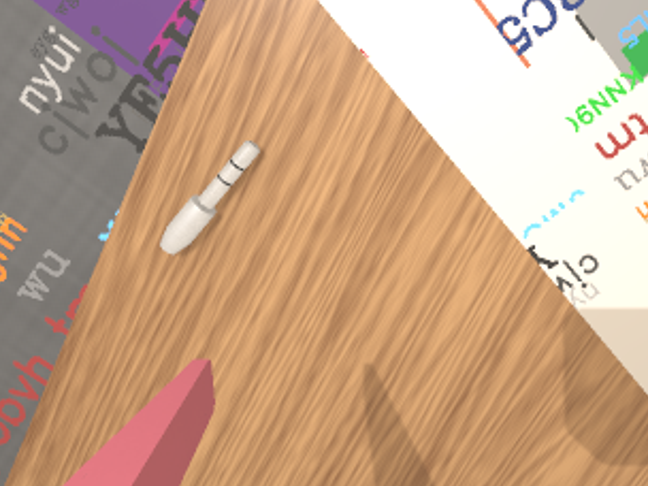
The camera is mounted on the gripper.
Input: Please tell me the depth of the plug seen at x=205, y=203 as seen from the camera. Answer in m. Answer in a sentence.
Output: The z-distance from the camera to the plug seen at x=205, y=203 is 0.22 meters.
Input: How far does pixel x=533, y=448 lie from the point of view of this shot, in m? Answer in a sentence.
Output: The image puts pixel x=533, y=448 at a depth of 0.25 meters.
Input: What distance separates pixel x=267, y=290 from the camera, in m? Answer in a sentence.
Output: Measured from the camera, pixel x=267, y=290 is 0.24 meters away.
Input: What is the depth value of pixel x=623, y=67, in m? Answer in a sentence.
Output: The camera is separated from pixel x=623, y=67 by 0.19 meters.
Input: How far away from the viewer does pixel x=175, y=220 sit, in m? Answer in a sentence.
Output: Relative to the camera, pixel x=175, y=220 sits at a depth of 0.23 meters.
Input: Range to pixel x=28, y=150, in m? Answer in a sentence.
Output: The distance between the lens and pixel x=28, y=150 is 0.24 meters.
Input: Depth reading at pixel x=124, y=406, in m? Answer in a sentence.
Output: Seen from the camera, pixel x=124, y=406 lies at a depth of 0.27 meters.
